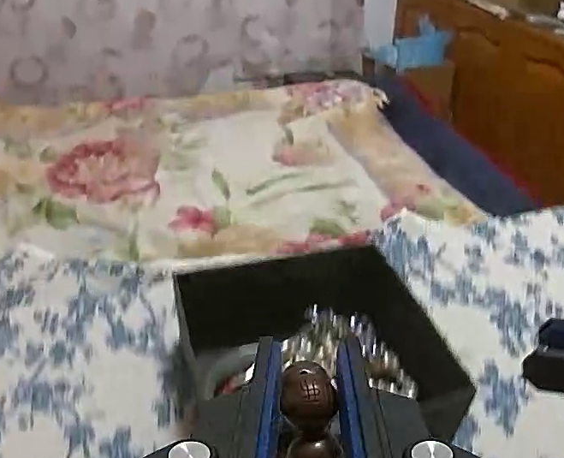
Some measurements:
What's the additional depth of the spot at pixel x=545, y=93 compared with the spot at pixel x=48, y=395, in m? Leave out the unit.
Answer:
1.23
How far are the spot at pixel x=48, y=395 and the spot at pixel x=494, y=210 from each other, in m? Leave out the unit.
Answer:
0.93
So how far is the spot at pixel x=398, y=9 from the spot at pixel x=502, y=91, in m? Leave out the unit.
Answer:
0.76
